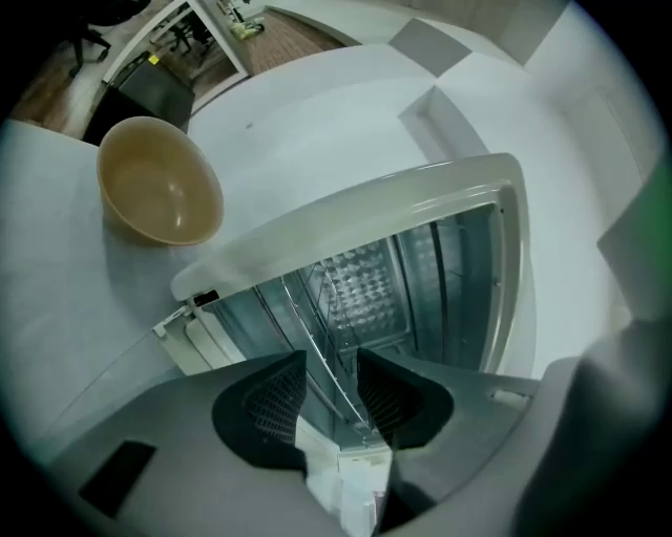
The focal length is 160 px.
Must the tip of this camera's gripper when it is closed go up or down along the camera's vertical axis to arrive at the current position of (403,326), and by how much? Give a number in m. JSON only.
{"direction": "down", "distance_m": 0.096}

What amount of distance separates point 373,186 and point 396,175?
1.2 centimetres

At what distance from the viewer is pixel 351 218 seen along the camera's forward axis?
0.07 m

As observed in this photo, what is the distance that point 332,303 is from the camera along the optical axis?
361mm

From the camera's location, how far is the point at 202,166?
4.39 inches

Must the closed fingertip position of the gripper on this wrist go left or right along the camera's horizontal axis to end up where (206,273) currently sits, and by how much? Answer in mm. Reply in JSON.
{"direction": "left", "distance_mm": 86}

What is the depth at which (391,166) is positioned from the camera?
51.8cm

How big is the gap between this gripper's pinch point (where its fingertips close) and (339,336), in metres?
0.30

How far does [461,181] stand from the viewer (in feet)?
0.20

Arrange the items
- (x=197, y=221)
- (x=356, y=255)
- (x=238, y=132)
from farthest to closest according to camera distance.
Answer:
(x=238, y=132)
(x=356, y=255)
(x=197, y=221)

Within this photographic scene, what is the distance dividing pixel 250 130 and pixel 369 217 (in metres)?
0.66

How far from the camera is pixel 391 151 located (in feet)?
1.70

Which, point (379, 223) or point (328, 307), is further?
point (328, 307)

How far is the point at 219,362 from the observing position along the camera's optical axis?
0.305ft

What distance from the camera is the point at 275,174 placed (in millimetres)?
540

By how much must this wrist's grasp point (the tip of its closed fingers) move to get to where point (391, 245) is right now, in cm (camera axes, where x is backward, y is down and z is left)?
(-19.8, -9.9, -10.4)

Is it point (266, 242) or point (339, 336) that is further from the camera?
point (339, 336)

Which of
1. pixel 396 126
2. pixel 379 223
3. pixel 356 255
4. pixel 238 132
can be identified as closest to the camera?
pixel 379 223

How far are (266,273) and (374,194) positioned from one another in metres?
0.07

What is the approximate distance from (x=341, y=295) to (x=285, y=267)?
0.29 meters

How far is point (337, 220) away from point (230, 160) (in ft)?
2.32

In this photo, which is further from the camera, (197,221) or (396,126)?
(396,126)

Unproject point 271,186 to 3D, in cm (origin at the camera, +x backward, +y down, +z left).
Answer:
(-54.1, -31.5, 24.4)

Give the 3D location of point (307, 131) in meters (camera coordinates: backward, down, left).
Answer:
(-0.499, -0.533, 0.110)

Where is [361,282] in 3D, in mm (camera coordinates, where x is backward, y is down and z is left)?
(-348, 31, -58)

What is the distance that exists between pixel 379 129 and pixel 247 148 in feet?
1.75

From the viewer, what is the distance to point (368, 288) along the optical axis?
0.35 metres
